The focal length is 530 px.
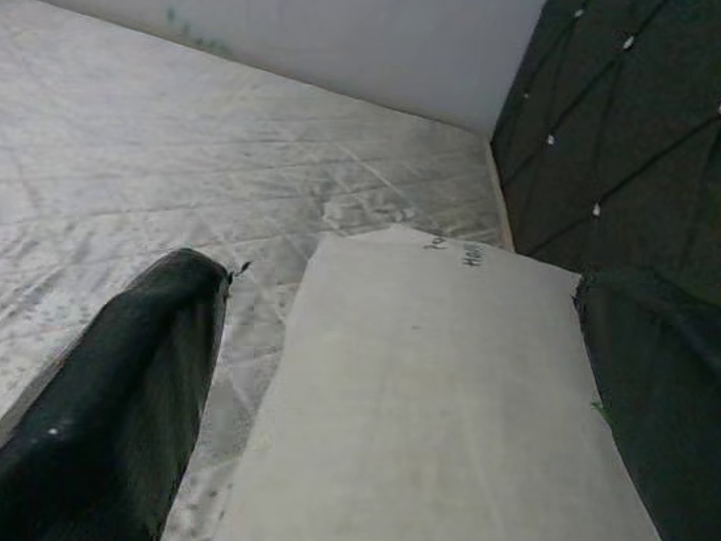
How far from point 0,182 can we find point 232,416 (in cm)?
46.1

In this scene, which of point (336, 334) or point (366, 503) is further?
point (336, 334)

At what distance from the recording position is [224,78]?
44.74 inches

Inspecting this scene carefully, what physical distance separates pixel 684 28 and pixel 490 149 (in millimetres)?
614

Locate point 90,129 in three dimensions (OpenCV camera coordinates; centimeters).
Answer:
(-42.8, -22.3, 83.8)

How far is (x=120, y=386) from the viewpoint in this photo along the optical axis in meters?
0.061

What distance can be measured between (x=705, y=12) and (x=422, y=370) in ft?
1.498

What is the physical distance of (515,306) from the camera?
47.6cm

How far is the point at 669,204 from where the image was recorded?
49.5 centimetres

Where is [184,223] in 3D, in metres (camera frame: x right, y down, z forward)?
(-0.236, -0.064, 0.718)

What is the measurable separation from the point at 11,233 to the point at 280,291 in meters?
0.320

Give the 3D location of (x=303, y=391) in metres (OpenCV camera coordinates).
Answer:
(-0.044, 0.094, 0.420)

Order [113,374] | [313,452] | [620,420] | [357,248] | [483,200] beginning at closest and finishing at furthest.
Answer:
[113,374] → [620,420] → [313,452] → [357,248] → [483,200]

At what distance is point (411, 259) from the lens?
543 mm

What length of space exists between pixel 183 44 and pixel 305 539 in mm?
1232

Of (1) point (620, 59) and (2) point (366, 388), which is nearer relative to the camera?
(2) point (366, 388)

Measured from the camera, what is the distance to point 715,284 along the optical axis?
0.412 m

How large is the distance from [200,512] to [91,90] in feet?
2.627

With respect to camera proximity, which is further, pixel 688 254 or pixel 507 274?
pixel 507 274

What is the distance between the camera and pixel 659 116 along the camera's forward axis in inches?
21.61

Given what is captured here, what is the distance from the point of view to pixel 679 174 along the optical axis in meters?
0.491

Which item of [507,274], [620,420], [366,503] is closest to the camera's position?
[620,420]

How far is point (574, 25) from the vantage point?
2.828 ft
